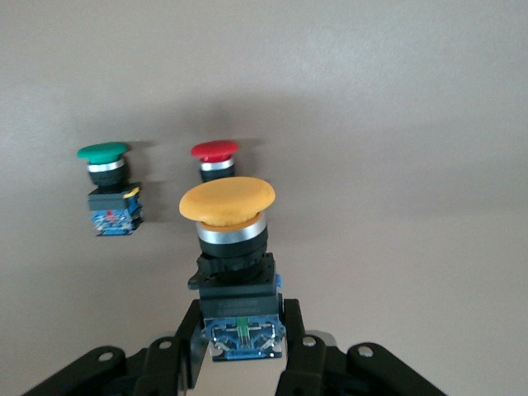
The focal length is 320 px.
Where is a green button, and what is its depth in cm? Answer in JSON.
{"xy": [105, 153], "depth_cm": 25.7}
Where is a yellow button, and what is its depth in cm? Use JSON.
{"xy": [228, 201], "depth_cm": 13.1}
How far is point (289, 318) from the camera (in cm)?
13.6
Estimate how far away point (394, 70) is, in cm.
25.4
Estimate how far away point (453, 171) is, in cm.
27.8
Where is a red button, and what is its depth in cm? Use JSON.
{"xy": [217, 150], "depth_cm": 25.2}
